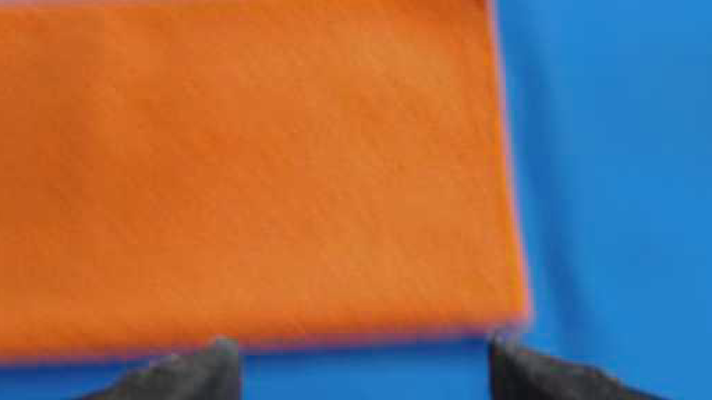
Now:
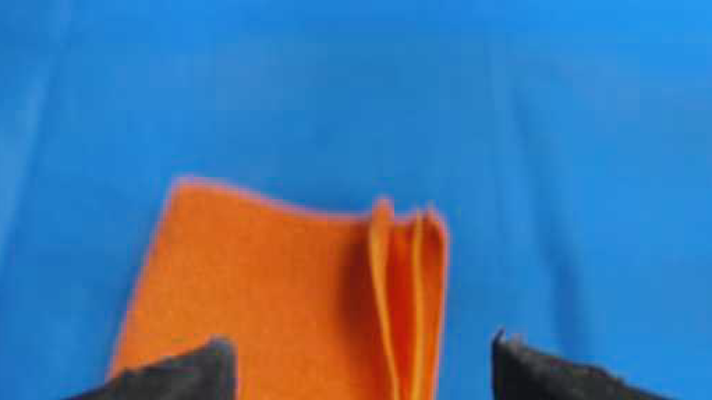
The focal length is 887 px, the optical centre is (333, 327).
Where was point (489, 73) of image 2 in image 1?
out of view
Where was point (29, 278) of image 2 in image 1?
out of view
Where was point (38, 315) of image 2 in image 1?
out of view
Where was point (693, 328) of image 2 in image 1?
[701, 159]
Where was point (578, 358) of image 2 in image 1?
[557, 205]
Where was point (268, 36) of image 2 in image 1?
out of view
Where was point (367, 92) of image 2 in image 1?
out of view
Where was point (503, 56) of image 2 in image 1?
out of view
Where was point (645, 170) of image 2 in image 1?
out of view
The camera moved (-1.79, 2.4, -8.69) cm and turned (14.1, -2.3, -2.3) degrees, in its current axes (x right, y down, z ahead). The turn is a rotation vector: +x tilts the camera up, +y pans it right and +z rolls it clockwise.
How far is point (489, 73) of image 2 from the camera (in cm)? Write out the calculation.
In image 1: out of view, so can't triangulate
Depth by eye ≈ 51.3 cm
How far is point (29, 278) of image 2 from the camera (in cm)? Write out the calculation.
In image 1: out of view, so can't triangulate
Depth by eye ≈ 43.6 cm
